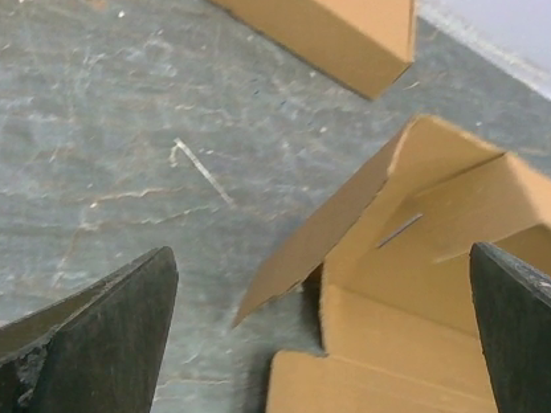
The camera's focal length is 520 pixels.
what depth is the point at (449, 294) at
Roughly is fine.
412 millimeters
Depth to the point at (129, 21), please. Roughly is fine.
433 millimeters
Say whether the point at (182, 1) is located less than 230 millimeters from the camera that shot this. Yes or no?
No
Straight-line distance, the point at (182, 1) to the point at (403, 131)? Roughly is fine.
302 millimeters
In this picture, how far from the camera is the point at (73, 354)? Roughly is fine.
94 millimeters
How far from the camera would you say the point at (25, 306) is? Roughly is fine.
301 millimeters
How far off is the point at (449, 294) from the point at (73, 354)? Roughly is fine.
367 millimeters
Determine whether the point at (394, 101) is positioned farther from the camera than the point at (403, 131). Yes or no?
Yes
